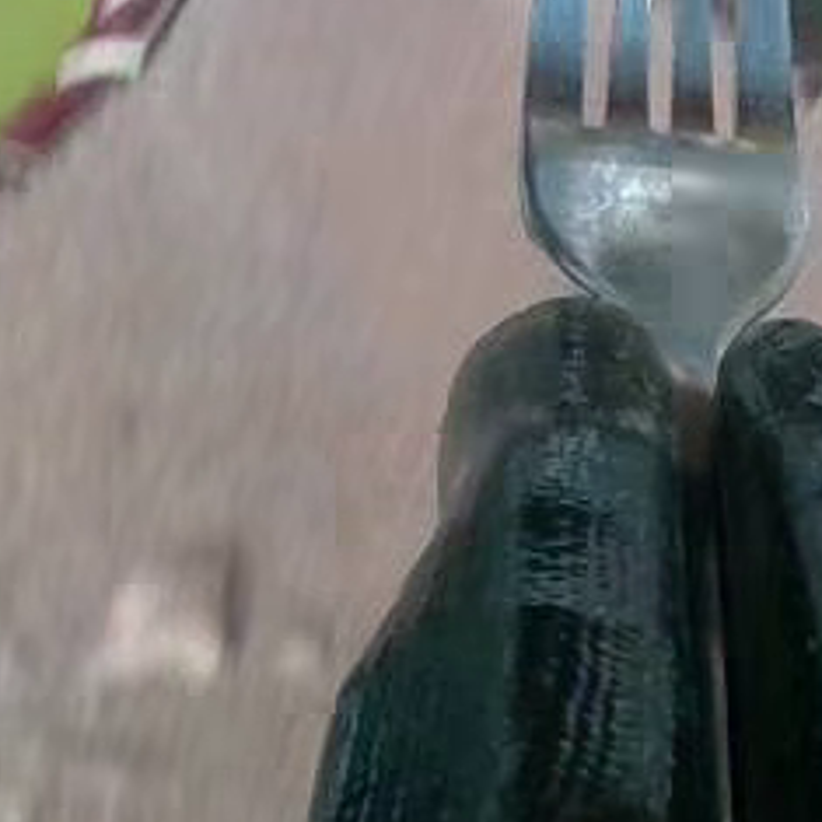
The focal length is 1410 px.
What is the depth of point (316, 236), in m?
0.168
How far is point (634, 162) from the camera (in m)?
0.122
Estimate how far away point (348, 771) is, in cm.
6.4
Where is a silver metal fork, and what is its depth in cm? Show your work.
Position in the image: (666, 204)
Endpoints: (530, 62), (788, 43)
Span in the image = sqrt((788 - 530)**2 + (62 - 43)**2) = 259 px
Physical span ~ 2.3 cm
Depth = focal length * physical span / span in the image = 1410 * 2.3 / 259 = 12.5 cm
